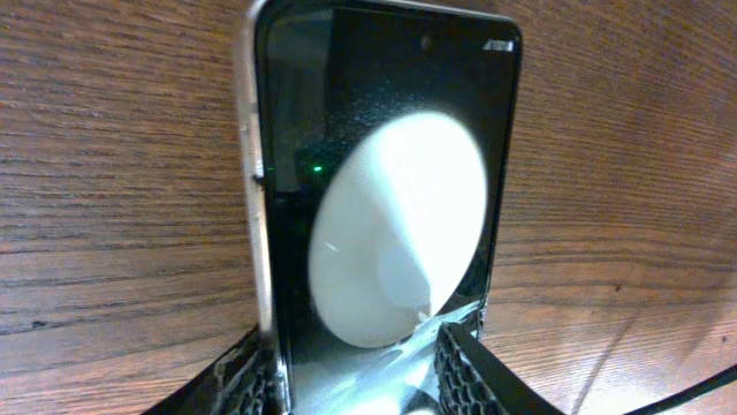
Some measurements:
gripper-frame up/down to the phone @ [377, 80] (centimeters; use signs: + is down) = -6.1
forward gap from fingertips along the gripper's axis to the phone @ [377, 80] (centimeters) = 1.4
